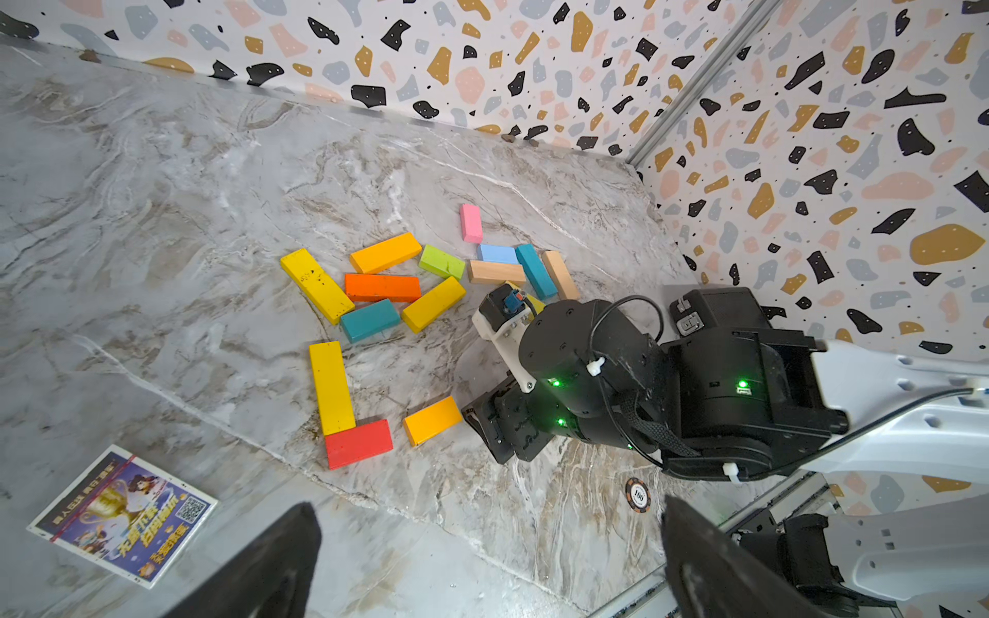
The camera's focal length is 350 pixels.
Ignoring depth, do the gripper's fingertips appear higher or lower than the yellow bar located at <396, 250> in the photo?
lower
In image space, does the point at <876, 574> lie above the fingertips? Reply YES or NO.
NO
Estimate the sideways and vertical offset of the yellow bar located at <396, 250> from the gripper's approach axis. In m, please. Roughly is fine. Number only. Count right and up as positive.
[-0.12, -0.04]
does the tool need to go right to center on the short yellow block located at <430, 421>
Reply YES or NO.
NO
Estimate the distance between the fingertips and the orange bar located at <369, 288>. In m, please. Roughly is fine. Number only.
0.36
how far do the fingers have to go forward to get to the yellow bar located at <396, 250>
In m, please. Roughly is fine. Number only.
0.38
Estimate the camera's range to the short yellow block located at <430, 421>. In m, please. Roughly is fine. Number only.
0.38
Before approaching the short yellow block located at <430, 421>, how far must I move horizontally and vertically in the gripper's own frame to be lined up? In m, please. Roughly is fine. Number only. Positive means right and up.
[-0.06, -0.17]
